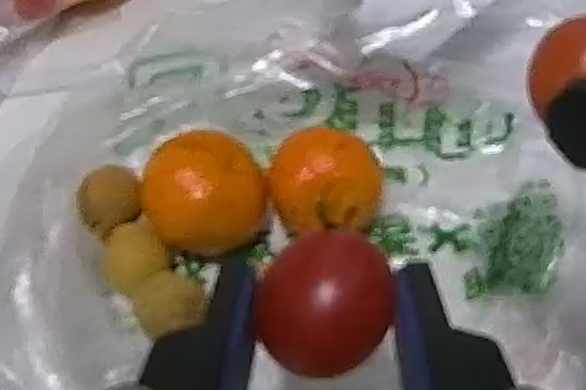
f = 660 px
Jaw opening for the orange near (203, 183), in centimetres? 4.3 centimetres
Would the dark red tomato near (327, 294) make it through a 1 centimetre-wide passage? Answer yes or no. no
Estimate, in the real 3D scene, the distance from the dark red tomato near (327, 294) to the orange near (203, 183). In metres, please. 0.111 metres
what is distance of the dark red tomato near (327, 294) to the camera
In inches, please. 4.4 inches
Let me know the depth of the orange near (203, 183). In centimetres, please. 21.5 centimetres
